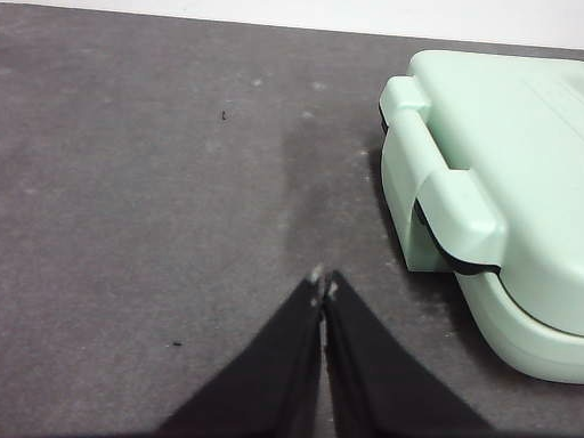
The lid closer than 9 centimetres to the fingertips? no
